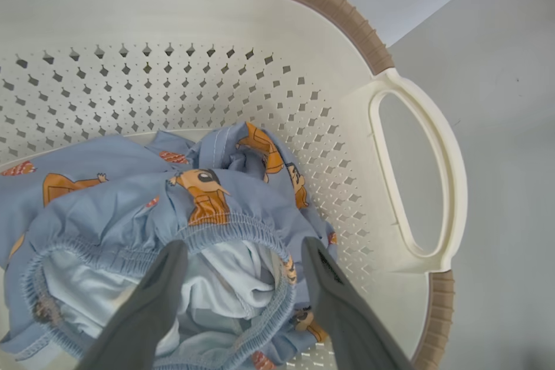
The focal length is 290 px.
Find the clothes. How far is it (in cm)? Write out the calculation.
Location: (123, 209)
Edges: (4, 294), (327, 221)
Size in the image = √((327 - 4)² + (294 - 221)²) = 331 px
Physical size ≈ 19.8 cm
Distance = focal length · physical size / size in the image = 290 · 19.8 / 331 = 17.3 cm
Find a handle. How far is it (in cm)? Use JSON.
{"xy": [425, 167], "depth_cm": 34.4}
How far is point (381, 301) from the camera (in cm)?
17.9
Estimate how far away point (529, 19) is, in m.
0.479
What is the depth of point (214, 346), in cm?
17.2
